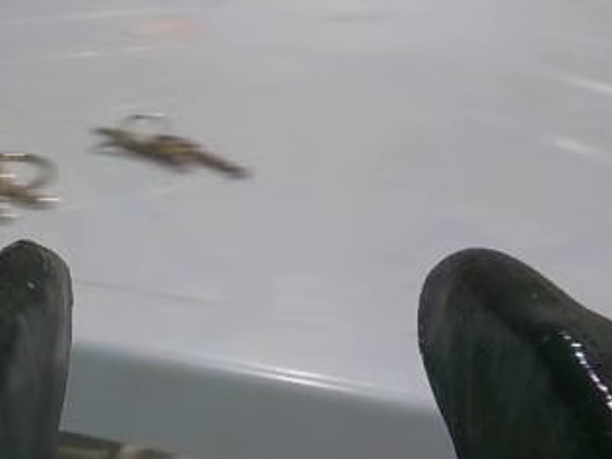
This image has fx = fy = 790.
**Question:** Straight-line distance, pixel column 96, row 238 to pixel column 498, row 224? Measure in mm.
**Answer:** Close to 165 mm.

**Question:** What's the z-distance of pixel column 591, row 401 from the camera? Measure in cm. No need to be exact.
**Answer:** Estimated at 7 cm.

